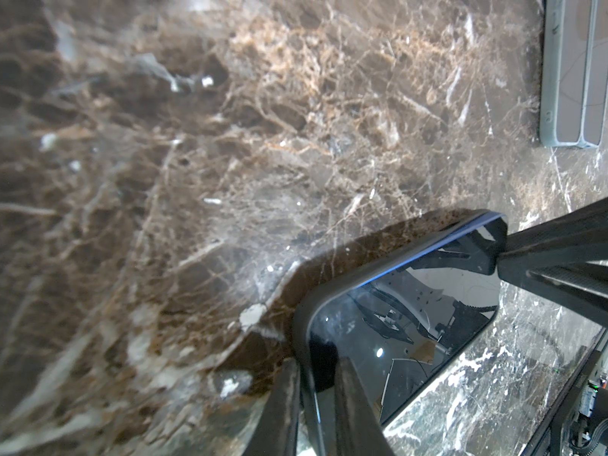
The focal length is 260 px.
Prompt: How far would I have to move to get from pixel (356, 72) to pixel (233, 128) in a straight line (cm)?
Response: About 5.7 cm.

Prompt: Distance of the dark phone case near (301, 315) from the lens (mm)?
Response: It's 93 mm away.

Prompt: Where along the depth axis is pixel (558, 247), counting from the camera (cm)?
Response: Around 12.5 cm.

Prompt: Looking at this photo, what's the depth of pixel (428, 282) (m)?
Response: 0.121 m or so.

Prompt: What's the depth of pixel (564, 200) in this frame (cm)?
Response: 25.0 cm or so.

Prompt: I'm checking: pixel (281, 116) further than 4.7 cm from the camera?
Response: Yes

